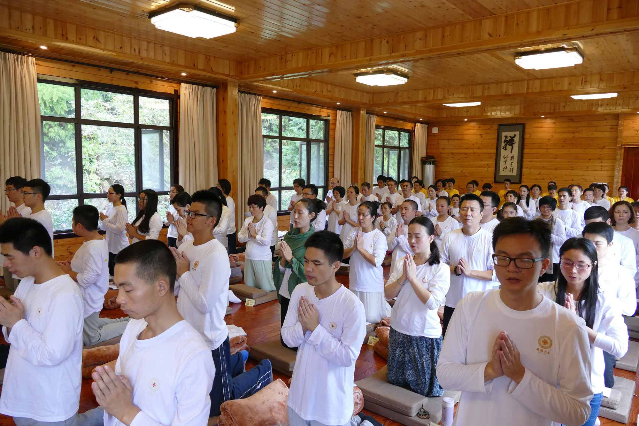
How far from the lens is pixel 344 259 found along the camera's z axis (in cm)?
743

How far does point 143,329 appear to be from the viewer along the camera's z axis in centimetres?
174

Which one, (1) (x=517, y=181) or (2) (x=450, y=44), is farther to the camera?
(1) (x=517, y=181)

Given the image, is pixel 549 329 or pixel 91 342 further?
pixel 91 342

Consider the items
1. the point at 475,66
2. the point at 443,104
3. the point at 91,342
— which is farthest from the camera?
the point at 443,104

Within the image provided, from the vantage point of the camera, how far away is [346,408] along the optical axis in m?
2.24

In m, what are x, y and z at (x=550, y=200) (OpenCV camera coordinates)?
(3.21, -0.18, 5.93)

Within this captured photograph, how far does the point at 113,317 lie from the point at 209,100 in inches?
186

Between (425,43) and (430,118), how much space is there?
29.0 feet

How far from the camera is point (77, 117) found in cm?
694

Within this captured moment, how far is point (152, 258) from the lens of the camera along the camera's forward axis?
1.71 meters

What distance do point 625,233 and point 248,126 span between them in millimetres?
6965

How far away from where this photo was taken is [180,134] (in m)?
8.12

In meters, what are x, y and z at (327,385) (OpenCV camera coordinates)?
(0.04, 0.89, 2.20)

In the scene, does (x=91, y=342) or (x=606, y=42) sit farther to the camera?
(x=606, y=42)

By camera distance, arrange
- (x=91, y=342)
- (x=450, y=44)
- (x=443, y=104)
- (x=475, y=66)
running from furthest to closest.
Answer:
(x=443, y=104) → (x=475, y=66) → (x=450, y=44) → (x=91, y=342)

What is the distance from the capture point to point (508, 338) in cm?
153

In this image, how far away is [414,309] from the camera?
331 cm

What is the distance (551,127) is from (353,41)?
934 centimetres

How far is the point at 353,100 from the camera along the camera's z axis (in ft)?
35.6

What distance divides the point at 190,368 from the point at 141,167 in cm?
702

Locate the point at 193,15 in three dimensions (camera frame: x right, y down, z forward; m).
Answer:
(-1.48, -2.31, 4.99)

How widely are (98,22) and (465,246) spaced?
222 inches
